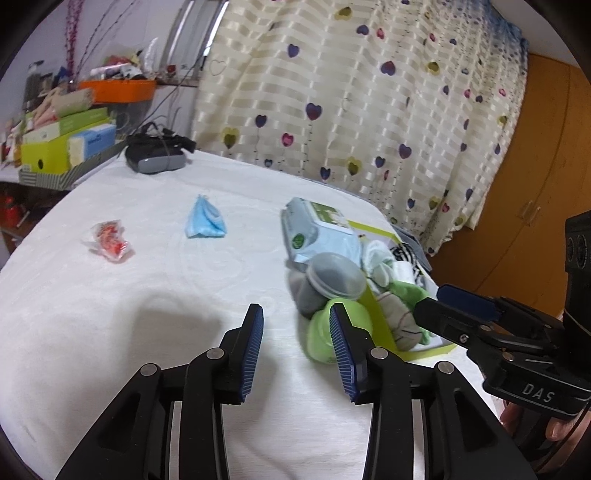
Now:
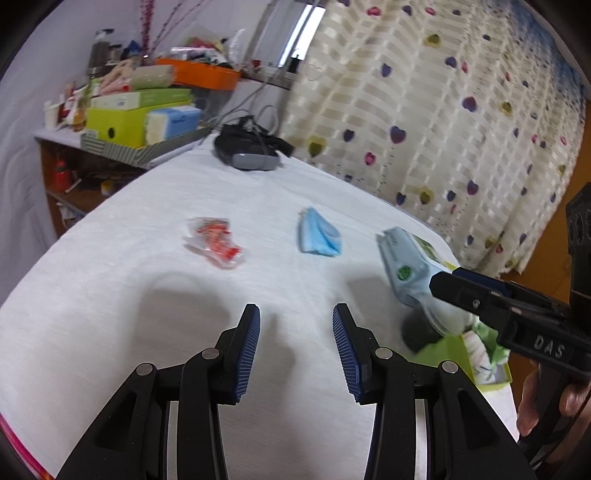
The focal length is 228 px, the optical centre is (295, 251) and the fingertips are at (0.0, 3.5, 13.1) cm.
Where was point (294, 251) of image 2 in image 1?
[181, 238]
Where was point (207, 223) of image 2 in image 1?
[103, 227]
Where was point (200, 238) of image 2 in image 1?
[98, 241]
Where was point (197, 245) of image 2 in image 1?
[95, 247]
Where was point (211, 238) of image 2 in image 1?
[104, 239]
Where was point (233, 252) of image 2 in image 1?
[119, 247]
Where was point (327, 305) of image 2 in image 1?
[207, 283]
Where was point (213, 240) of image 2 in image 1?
[105, 240]
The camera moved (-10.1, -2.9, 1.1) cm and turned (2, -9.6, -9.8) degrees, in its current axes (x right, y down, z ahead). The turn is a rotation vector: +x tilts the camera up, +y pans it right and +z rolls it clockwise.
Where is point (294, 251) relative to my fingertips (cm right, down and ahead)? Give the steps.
In image 1: (181, 238)
Lens distortion: too large to triangulate
Depth by eye ≈ 30.1 cm
Right of the camera = (x - centre x) · depth / focal length = (294 - 295) · 30.1 / 228 = -0.1 cm
Down from the camera = (y - centre y) · depth / focal length = (251 - 251) · 30.1 / 228 = 0.0 cm
From the fingertips = (right, down, depth) - fingertips = (-0.1, 0.0, 30.1) - (0.0, 3.5, 13.1) = (-0.1, -3.5, 17.0) cm
If I closed now, would that point be between the fingertips? no
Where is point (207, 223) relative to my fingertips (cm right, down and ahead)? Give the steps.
In image 1: (103, 227)
Lens distortion: too large to triangulate
Depth by eye ≈ 24.1 cm
Right of the camera ≈ -9.8 cm
Down from the camera ≈ -3.0 cm
From the fingertips = (right, down, depth) - fingertips = (-9.8, -3.0, 24.1) - (0.0, 3.5, 13.1) = (-9.8, -6.5, 11.0) cm
If I closed now, would that point be between the fingertips? no
